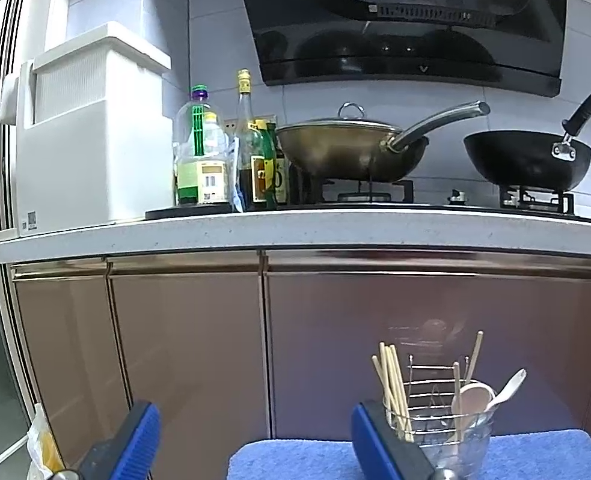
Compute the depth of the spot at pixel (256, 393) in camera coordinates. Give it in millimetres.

Around 513 mm.

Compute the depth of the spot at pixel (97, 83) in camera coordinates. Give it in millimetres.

Around 523 mm.

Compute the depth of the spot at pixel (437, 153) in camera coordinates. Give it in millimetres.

Around 974 mm.

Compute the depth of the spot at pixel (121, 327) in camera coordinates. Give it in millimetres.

Around 538 mm.

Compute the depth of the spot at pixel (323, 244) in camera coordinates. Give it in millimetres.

Around 475 mm.

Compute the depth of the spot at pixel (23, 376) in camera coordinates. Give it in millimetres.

Around 745 mm.

